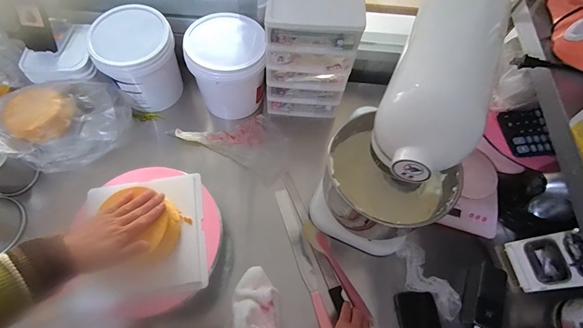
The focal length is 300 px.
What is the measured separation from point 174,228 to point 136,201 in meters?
0.081

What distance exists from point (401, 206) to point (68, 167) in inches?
31.33

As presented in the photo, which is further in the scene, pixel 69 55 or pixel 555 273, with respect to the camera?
pixel 69 55

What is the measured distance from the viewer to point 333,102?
0.817m

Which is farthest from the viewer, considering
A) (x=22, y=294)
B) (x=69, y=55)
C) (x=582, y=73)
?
(x=69, y=55)

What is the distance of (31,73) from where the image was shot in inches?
28.32

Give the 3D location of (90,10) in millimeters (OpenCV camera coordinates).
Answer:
(-526, -398, 766)

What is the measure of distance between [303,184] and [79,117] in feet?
1.825

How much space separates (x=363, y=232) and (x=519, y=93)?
0.443m

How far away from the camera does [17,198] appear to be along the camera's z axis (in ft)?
2.281

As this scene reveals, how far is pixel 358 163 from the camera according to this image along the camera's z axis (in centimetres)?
66.1

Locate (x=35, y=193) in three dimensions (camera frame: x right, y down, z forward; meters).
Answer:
(-0.652, 0.074, 0.718)

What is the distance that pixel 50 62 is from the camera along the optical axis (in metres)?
0.723

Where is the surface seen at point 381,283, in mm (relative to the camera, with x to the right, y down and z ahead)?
(330, 447, 1147)

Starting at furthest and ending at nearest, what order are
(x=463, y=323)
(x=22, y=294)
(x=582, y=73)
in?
(x=463, y=323)
(x=582, y=73)
(x=22, y=294)

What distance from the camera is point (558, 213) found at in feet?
2.334

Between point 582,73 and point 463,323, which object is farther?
point 463,323

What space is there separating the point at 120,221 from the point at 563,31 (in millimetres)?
830

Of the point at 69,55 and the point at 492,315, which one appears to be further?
the point at 69,55

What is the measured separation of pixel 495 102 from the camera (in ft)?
2.416

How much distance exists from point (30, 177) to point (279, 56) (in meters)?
0.672

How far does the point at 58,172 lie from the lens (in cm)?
72.3

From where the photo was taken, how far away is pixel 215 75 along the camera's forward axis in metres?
0.706
